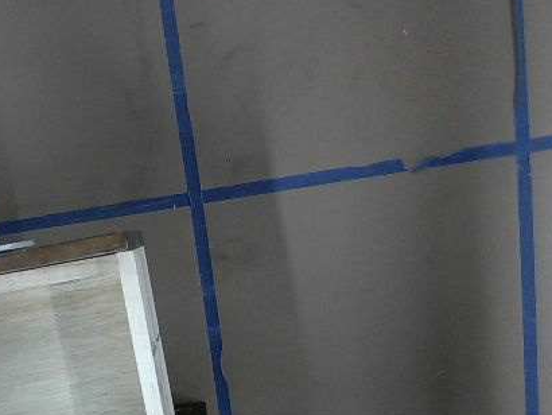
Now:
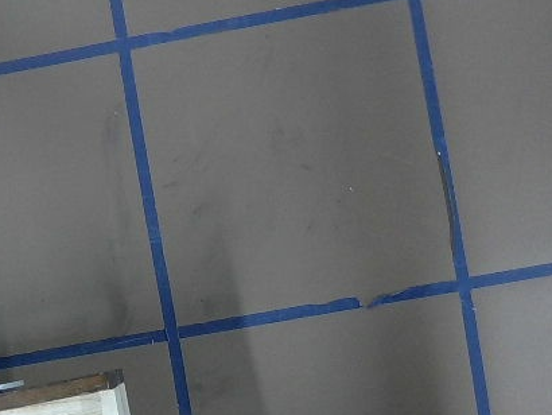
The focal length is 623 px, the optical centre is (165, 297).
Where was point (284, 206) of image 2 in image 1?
[327, 52]
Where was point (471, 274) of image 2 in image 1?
[533, 134]
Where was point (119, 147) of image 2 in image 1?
out of view
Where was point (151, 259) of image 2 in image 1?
[174, 113]
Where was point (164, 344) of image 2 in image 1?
[187, 209]
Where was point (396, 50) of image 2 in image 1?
out of view
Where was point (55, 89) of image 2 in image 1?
out of view
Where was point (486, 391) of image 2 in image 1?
[534, 265]
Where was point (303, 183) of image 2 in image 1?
[351, 25]
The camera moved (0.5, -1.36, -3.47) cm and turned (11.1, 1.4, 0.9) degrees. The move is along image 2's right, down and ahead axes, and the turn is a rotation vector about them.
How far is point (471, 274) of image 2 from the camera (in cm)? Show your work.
Match in image 1: (533, 134)
Lens distortion: small
Without the rotation = (533, 134) rotated by (-11.1, -1.4, -0.9) degrees = (500, 254)
Parallax in x = 500 − 471 = 29 px
Pixels from centre = 500 − 165 = 335 px
Depth = (focal length × move right − pixels from centre × move ahead) / parallax = (623 × 0.5 − 335 × (-3.47)) / 29 = (311.5 − (-1162.45)) / 29 = 1473.95 / 29 = 50.8 cm
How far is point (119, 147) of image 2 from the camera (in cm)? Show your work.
Match in image 1: out of view, so can't triangulate
Depth by eye ≈ 50.5 cm
